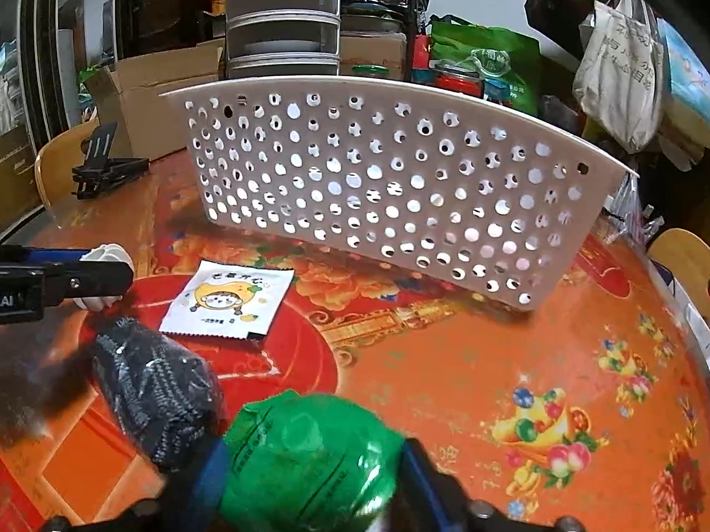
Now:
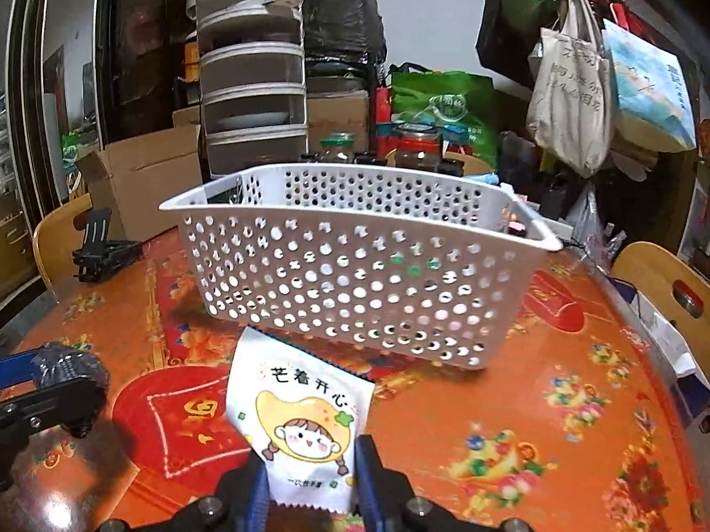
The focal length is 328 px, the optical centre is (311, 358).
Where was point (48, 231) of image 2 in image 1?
[52, 154]
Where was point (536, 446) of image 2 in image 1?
[589, 414]
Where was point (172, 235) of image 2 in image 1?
[183, 153]
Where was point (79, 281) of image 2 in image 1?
[77, 199]
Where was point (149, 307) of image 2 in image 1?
[145, 217]
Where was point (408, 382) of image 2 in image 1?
[443, 313]
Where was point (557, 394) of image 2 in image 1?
[609, 358]
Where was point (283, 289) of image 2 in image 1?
[298, 183]
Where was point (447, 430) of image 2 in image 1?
[490, 376]
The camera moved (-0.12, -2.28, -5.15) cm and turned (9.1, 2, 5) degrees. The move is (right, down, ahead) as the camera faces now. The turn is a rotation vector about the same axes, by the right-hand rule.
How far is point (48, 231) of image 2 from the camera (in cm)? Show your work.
Same point in image 1: (52, 154)
Lens distortion: too large to triangulate
Estimated depth ≈ 48.2 cm
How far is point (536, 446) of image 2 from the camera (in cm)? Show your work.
Same point in image 1: (589, 414)
Lens distortion: too large to triangulate
Estimated depth ≈ 19.1 cm
